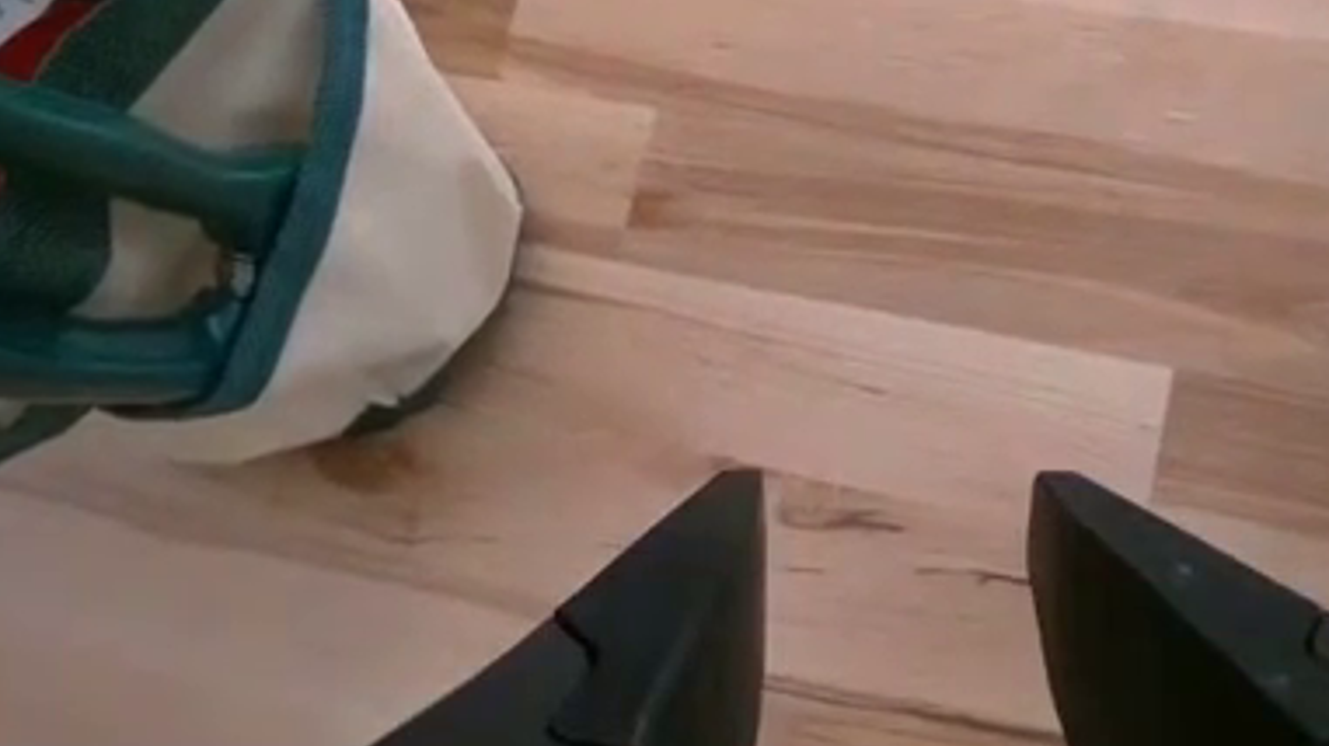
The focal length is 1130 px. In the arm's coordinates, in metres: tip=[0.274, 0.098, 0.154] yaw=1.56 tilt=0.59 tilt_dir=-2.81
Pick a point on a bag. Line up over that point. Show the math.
Bag: at (95, 193)
Where the gripper would land: (1014, 531)
Offset right in the image ≈ -0.134 m
Offset up in the image ≈ 0.051 m
Image right, in the arm's axes = (cos(yaw), sin(yaw)) = (cos(1.56), sin(1.56)) = (0.011, 1.000)
Image up, in the arm's axes = (-sin(yaw), cos(yaw)) = (-1.000, 0.011)
Move = offset right · image right + offset up · image up = -0.134 · (0.011, 1.000) + 0.051 · (-1.000, 0.011) = (-0.052, -0.133) m
Goal = tip + move = (0.274, 0.098) + (-0.052, -0.133) = (0.222, -0.035) m
Distance to move = √((-0.052)² + (-0.133)²) = 0.143 m
Lined up before moving (within 0.02 m)? 0.143 ≥ 0.02, so no
